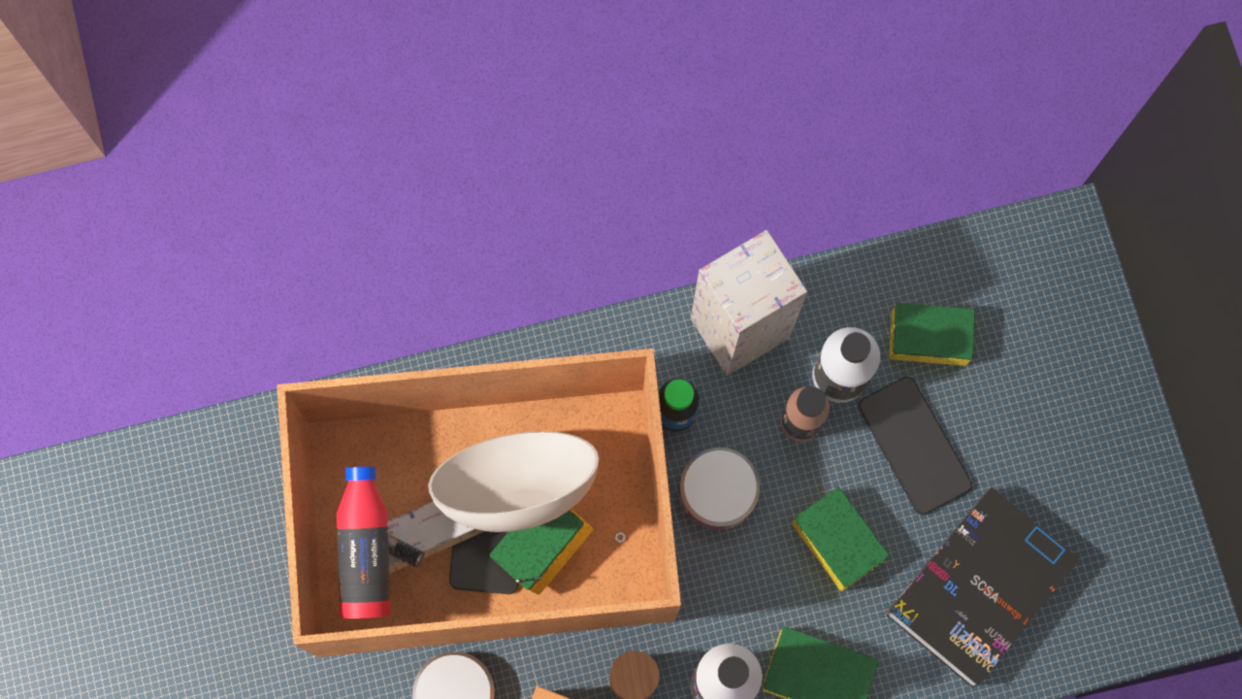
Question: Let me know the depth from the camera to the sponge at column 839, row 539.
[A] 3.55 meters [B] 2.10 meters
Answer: [B]

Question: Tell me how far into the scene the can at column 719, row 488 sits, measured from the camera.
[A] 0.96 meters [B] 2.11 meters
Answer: [B]

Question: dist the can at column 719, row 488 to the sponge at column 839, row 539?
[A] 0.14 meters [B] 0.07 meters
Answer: [A]

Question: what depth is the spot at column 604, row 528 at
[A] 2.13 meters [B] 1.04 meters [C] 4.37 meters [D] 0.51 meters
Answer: [A]

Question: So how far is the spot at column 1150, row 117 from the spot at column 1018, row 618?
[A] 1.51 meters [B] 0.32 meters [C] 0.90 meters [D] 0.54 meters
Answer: [D]

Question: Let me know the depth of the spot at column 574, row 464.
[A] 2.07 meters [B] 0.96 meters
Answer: [A]

